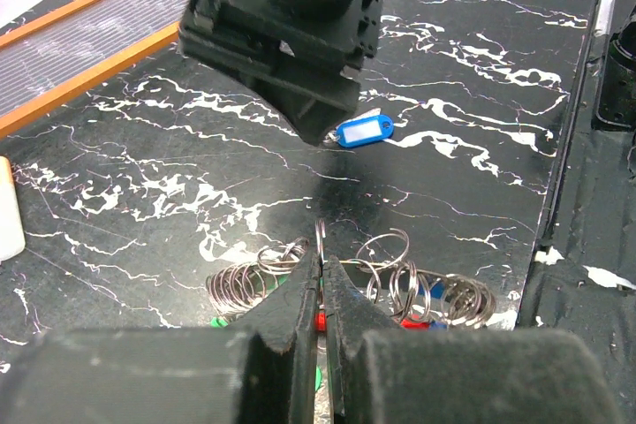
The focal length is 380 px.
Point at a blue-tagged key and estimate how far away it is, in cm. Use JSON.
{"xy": [363, 132], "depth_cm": 31.8}
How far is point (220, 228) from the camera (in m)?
0.287
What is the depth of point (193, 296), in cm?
25.9
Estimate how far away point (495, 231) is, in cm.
25.8
